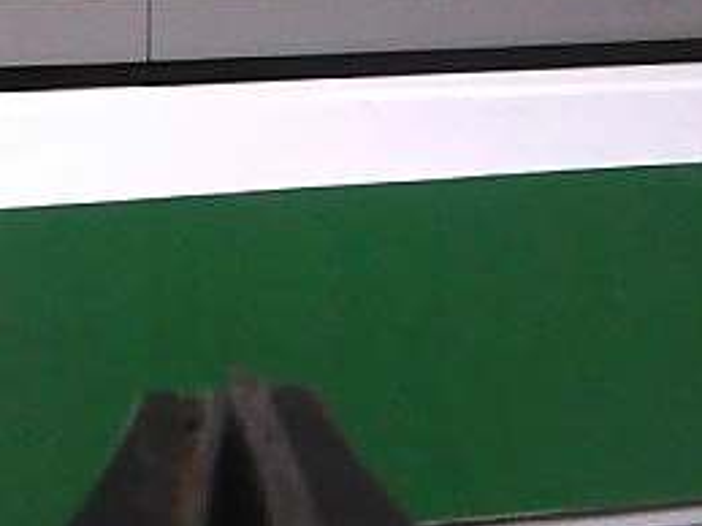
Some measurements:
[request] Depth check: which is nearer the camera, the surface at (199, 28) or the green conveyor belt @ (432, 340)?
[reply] The green conveyor belt @ (432, 340).
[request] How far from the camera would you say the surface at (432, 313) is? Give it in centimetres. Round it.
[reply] Depth: 43 centimeters.
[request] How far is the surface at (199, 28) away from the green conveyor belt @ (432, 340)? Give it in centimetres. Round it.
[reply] roughly 27 centimeters
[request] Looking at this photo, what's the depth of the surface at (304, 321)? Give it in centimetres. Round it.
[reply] Roughly 42 centimeters.
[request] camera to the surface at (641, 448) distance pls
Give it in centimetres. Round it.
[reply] I'd say 39 centimeters.
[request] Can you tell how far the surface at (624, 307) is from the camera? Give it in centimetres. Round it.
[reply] That's 44 centimeters.
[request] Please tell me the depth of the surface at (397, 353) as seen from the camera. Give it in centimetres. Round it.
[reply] Looks like 41 centimeters.
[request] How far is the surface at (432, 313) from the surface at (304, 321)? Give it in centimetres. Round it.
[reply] 4 centimeters or so.
